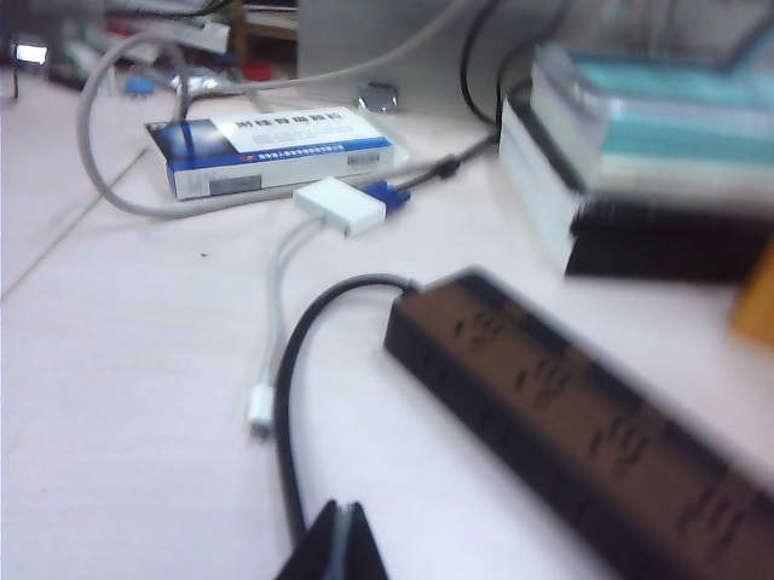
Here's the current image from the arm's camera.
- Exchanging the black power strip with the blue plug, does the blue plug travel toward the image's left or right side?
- Right
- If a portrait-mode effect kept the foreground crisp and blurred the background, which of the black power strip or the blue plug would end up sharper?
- The black power strip
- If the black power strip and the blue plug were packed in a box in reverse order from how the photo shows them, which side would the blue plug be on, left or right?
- Right
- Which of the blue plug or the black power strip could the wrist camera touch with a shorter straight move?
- The black power strip
